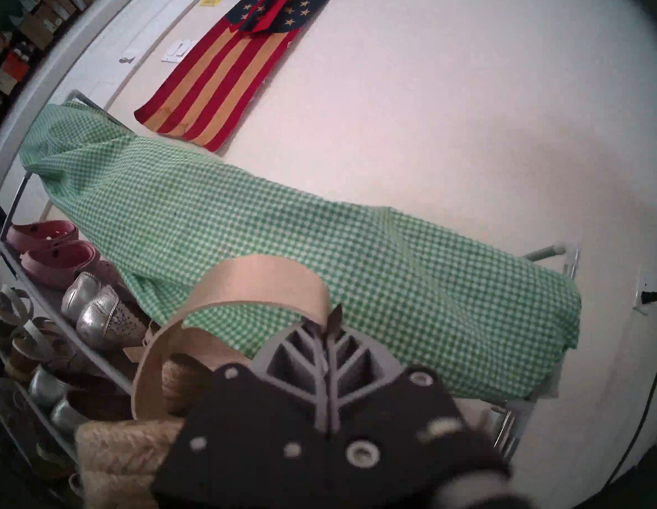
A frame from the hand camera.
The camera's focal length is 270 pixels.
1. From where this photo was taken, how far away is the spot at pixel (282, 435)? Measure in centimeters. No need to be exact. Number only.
6
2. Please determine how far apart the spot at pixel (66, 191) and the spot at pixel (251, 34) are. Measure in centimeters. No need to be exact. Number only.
79
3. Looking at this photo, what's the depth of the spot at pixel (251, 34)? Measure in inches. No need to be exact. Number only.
30
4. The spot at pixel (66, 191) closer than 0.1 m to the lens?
no
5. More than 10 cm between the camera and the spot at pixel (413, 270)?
yes
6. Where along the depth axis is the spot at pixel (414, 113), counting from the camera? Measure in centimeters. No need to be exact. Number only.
64
